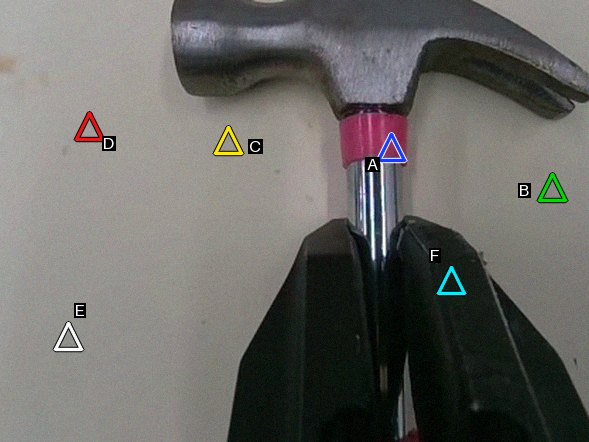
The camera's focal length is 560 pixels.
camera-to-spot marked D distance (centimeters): 11.5
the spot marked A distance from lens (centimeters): 9.5
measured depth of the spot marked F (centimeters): 7.2
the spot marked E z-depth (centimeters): 10.9
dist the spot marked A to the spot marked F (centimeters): 3.1
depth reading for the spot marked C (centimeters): 11.1
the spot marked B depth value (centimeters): 10.1
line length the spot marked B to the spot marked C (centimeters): 6.3
